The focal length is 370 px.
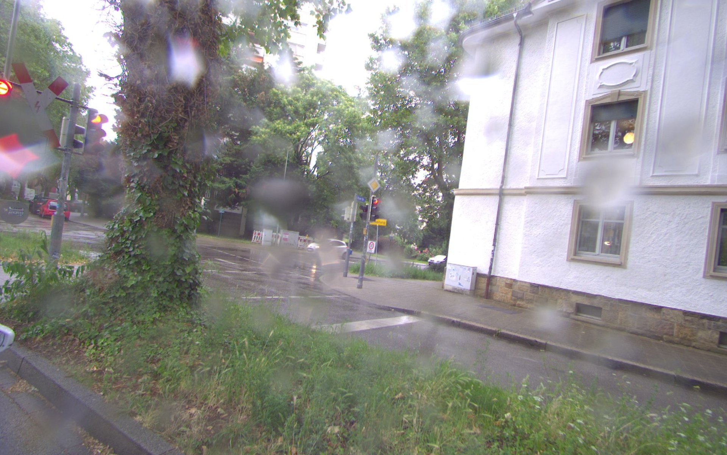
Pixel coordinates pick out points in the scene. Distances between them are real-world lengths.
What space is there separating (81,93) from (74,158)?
3.68ft

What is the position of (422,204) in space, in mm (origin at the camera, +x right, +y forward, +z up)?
(3242, 21223, 1831)

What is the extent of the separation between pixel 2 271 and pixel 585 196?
552 inches

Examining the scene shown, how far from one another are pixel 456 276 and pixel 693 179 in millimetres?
7297

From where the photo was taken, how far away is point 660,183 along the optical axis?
392 inches

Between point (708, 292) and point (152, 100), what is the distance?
12.1 metres

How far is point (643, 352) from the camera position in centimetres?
793

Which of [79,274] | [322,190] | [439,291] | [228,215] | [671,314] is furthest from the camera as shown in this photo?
[228,215]

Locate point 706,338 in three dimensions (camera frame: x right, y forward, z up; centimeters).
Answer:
(819, 896, -233)

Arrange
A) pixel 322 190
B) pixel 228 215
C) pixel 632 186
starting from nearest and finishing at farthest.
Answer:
1. pixel 632 186
2. pixel 322 190
3. pixel 228 215

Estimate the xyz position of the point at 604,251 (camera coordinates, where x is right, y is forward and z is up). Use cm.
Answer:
(721, 1126, -39)

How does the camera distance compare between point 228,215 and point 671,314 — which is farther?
point 228,215

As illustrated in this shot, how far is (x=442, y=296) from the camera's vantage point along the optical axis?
12796 mm

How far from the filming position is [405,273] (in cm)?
1826

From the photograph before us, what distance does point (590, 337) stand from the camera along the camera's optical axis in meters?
8.85

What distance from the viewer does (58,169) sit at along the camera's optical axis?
6676 millimetres

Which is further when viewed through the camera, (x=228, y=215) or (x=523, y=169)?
(x=228, y=215)

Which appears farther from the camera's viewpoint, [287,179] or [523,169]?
[287,179]

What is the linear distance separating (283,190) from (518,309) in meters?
24.8

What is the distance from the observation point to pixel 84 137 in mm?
6945

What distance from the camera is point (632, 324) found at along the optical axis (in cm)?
1004

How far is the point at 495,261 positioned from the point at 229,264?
32.7 ft

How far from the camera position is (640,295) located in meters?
10.1
